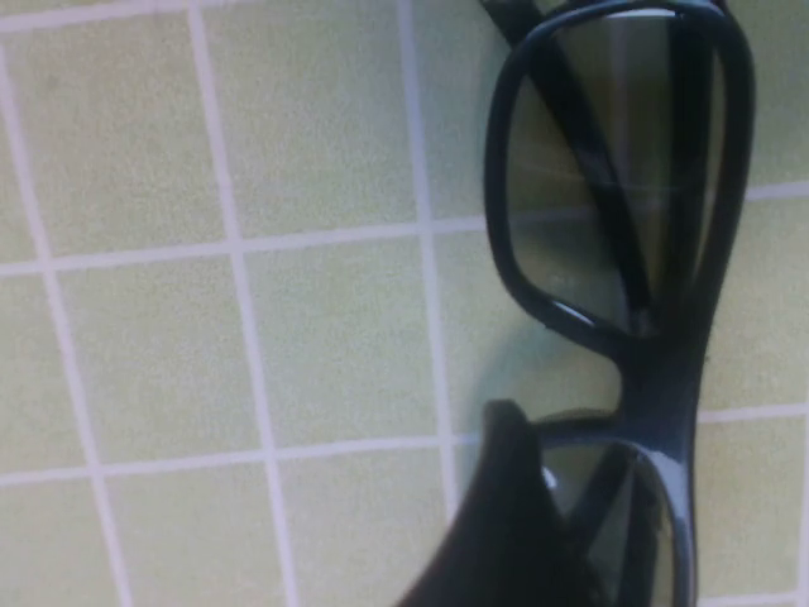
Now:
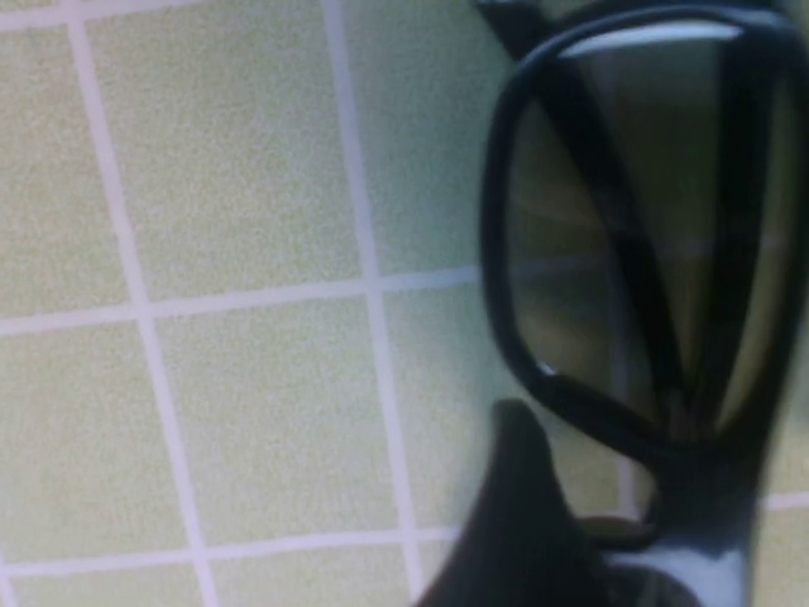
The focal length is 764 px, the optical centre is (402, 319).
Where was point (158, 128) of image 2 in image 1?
[257, 95]
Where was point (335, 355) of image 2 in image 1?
[391, 287]
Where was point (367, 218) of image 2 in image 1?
[422, 173]
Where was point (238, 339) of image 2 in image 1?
[312, 272]
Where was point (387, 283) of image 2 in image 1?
[436, 227]
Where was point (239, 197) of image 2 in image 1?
[320, 154]
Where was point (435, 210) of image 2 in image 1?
[478, 168]
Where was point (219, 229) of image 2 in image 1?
[302, 180]
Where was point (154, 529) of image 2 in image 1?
[234, 433]
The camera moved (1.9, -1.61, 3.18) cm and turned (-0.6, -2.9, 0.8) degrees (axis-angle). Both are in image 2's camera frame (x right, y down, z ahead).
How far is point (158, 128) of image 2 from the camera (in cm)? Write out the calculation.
Same point in image 1: (257, 95)
Lens distortion: small
With the camera's turn undone = (257, 95) rotated by (0.6, 2.9, -0.8) degrees = (293, 90)
Shift in x = 293 - 158 = 135 px
Pixels from centre = 293 - 402 = -109 px
Depth = (focal length * move right - pixels from centre * move ahead) / shift = (764 * 1.9 - (-109) * 3.18) / 135 = (1451.6 - (-346.62)) / 135 = 1798.22 / 135 = 13.3 cm
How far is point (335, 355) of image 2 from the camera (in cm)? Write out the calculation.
Same point in image 1: (391, 287)
Lens distortion: small
With the camera's turn undone = (391, 287) rotated by (0.6, 2.9, -0.8) degrees = (429, 279)
Shift in x = 429 - 335 = 94 px
Pixels from centre = 429 - 402 = 27 px
Depth = (focal length * move right - pixels from centre * move ahead) / shift = (764 * 1.9 - 27 * 3.18) / 94 = (1451.6 - 85.86) / 94 = 1365.74 / 94 = 14.5 cm
